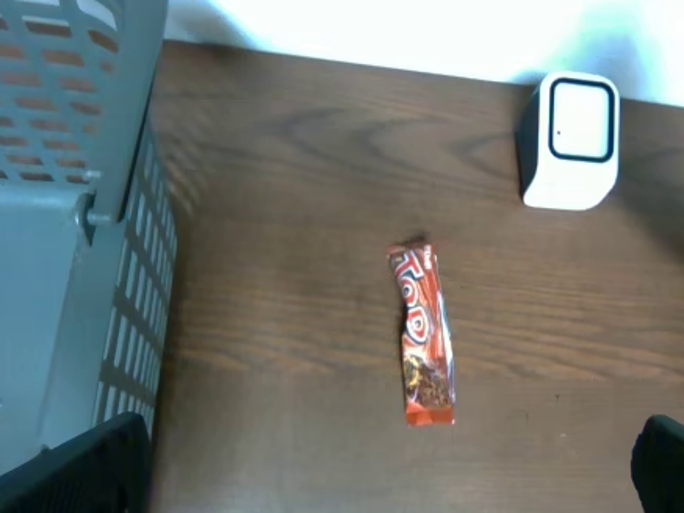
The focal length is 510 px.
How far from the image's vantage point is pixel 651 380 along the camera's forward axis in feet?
1.585

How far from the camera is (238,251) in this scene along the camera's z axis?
1.639 ft

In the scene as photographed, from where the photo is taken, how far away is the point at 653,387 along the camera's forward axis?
48.1 centimetres

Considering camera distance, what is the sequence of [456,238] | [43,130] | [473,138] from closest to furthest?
[43,130] < [456,238] < [473,138]

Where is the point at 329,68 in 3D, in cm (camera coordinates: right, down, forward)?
(-1.3, -21.6, 58.9)

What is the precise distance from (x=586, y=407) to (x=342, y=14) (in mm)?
467

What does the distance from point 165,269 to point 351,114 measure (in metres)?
0.269

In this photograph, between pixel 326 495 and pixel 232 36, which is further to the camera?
pixel 232 36

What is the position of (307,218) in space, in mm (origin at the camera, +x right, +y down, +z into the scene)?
(-33, -38, 518)

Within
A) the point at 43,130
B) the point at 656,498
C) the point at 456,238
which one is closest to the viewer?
the point at 656,498

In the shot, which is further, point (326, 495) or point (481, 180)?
point (481, 180)

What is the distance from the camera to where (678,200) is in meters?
0.564

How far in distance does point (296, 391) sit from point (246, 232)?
0.162 m

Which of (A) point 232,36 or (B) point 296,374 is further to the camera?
(A) point 232,36

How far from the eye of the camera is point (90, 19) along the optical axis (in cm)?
30.9

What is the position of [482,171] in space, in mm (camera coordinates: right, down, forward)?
(157, -95, 556)

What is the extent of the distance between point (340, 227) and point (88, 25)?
0.899 feet

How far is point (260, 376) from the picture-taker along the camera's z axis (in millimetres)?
458

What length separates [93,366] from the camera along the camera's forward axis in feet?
0.648

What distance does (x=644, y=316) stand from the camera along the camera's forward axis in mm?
508

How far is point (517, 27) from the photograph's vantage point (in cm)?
52.6

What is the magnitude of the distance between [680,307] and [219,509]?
0.496 meters

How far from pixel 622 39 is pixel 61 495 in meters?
0.630
